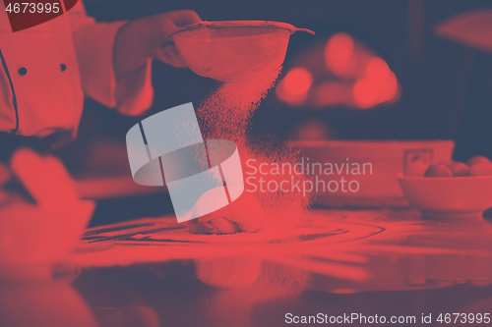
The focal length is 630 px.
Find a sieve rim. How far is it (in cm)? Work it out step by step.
Position in the image: (239, 25)
Endpoints: (169, 33), (313, 31)
Apparent span = sqrt((313 - 169)^2 + (33 - 31)^2) = 144 px
Real span ≈ 23.0 cm
Distance from the camera = focal length * real span / apparent span = 630 * 23.0 / 144 = 100.6 cm
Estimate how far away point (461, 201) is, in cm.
113.4
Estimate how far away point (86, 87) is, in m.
1.272
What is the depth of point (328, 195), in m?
1.305
